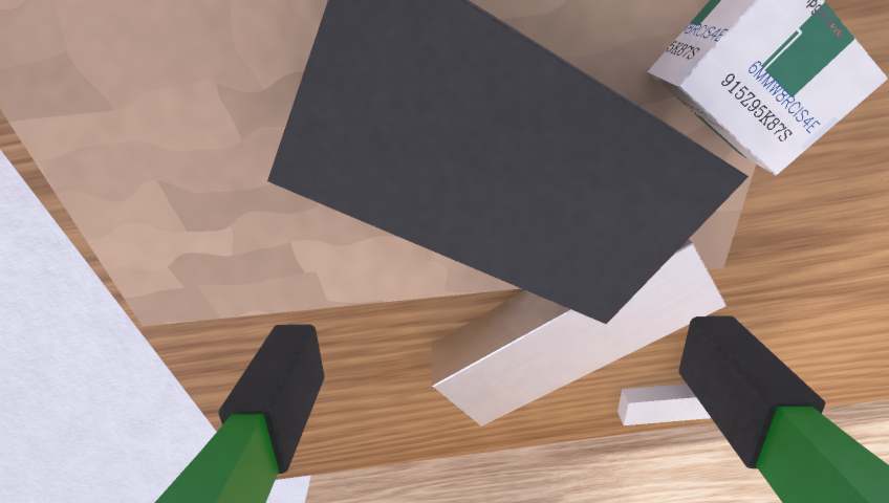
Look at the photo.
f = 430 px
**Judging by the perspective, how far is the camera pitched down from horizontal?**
57°

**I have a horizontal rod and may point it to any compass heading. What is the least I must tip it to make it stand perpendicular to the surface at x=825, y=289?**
90°

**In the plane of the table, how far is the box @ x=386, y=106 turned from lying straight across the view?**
28°

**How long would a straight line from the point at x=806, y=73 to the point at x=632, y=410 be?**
12.1 inches

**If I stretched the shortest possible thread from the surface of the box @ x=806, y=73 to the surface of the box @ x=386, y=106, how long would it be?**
0.5 inches

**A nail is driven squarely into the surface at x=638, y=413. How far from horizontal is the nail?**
90°

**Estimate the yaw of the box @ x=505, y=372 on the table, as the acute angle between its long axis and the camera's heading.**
55°

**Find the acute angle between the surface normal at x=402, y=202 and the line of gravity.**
0°

